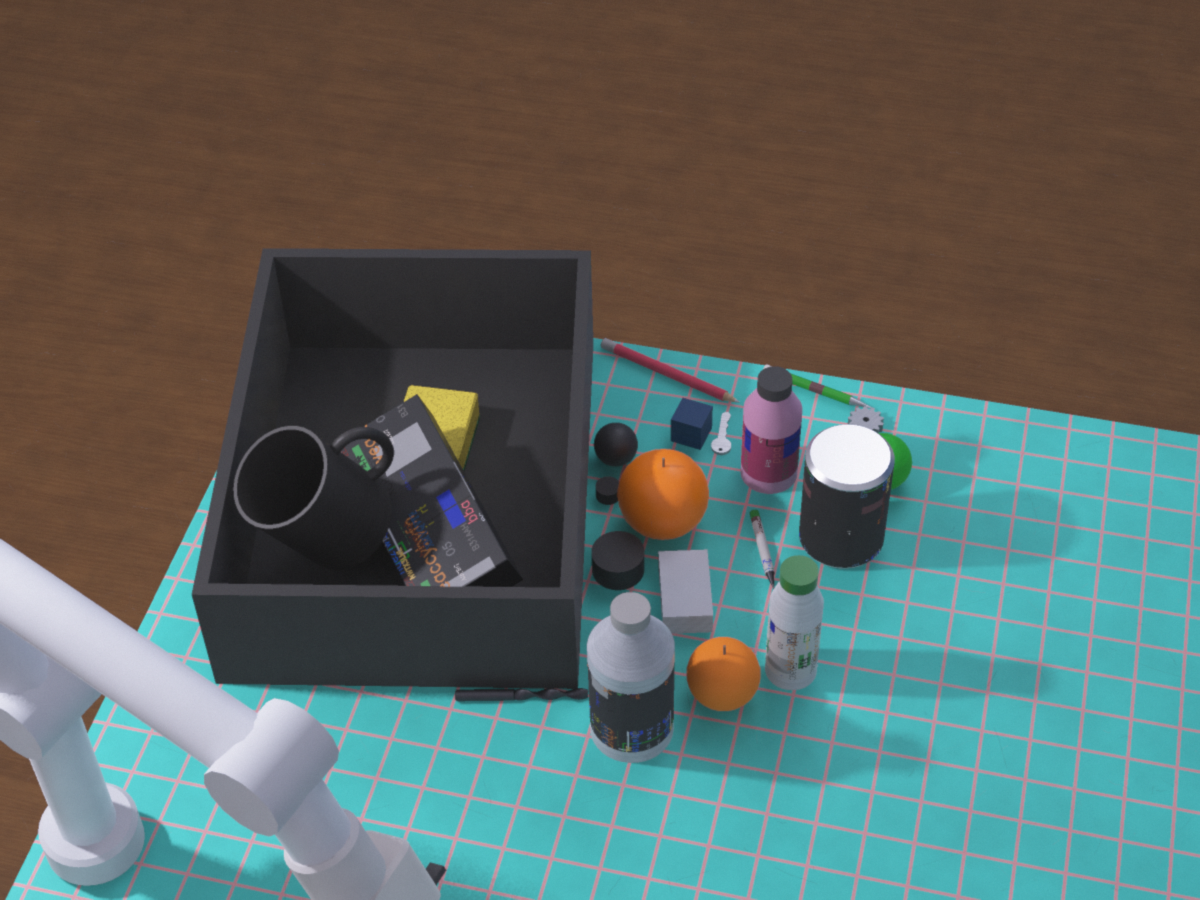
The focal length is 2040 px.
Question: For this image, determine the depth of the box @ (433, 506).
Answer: 1.71 m

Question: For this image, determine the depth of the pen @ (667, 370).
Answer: 1.90 m

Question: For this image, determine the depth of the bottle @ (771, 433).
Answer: 1.75 m

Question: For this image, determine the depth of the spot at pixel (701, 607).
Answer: 1.70 m

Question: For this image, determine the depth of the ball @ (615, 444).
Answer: 1.81 m

